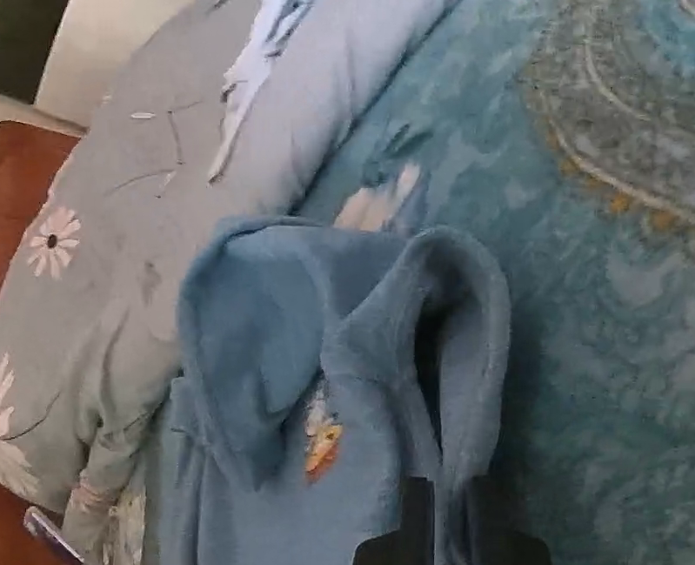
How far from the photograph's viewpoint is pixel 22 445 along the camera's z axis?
65.7 cm

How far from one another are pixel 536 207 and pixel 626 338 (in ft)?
0.20

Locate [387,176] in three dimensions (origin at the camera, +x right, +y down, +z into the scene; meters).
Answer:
(0.019, -0.053, 0.262)

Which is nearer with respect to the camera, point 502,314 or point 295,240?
point 502,314

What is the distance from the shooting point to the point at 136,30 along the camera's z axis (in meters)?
1.49

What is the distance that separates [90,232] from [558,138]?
2.855ft

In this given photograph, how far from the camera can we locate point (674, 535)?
8.8cm

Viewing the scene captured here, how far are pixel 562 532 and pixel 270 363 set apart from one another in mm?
144

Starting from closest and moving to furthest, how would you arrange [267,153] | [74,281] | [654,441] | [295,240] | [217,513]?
[654,441] → [295,240] → [217,513] → [267,153] → [74,281]

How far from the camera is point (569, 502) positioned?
115mm

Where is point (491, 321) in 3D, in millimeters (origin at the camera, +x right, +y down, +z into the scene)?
(37, 10, 134)

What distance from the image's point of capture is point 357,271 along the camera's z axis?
17.8 cm

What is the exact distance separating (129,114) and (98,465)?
0.72 meters

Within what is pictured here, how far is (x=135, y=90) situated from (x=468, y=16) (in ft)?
3.44

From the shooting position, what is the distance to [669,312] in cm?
10.9

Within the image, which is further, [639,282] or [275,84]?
[275,84]

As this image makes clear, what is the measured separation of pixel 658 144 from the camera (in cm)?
12.7

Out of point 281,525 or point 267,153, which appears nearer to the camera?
point 281,525

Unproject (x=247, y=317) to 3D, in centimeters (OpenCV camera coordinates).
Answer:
(-4.2, 1.4, 22.1)

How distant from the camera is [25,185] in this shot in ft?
4.20

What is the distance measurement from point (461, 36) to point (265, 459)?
0.23m

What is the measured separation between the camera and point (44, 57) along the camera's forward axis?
1.51 metres

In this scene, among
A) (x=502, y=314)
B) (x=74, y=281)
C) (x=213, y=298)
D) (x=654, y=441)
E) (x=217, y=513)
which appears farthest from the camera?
(x=74, y=281)
